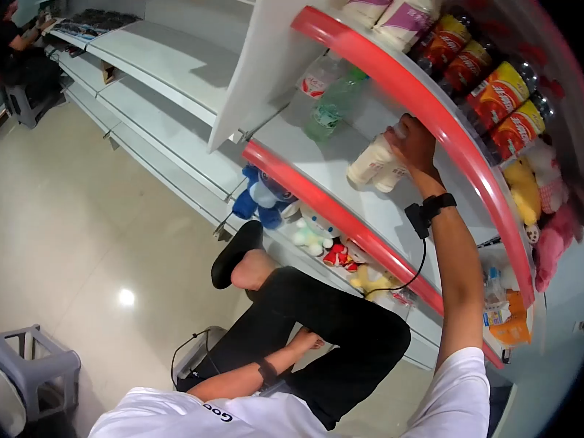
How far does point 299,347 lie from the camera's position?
0.464 meters

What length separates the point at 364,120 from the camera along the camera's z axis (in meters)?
0.626

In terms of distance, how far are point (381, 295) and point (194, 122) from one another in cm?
98.6

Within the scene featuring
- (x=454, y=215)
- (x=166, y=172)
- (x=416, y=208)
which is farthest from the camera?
(x=166, y=172)

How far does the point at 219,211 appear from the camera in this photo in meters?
0.967

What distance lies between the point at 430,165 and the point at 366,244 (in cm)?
24.7

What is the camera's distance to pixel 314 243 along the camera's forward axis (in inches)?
27.99

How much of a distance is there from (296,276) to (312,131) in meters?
0.384

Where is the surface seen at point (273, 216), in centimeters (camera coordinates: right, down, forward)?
(-6.1, -0.9, 73.8)

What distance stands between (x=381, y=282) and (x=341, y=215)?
0.340 metres

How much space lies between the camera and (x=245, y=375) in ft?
1.201

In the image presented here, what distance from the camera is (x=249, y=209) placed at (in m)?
0.713

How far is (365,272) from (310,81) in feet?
2.031

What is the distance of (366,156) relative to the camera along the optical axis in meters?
0.435

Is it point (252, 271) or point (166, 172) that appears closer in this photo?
point (252, 271)

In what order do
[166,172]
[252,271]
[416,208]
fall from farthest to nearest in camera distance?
1. [166,172]
2. [252,271]
3. [416,208]

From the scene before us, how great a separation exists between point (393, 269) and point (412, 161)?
0.287m

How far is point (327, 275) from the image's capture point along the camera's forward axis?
77.2 centimetres

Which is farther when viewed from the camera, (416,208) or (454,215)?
(416,208)

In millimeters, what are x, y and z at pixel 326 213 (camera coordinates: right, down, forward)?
(79, -14, 512)

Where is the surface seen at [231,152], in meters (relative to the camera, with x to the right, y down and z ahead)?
(-0.213, -0.237, 0.752)

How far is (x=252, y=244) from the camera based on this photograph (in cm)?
62.6
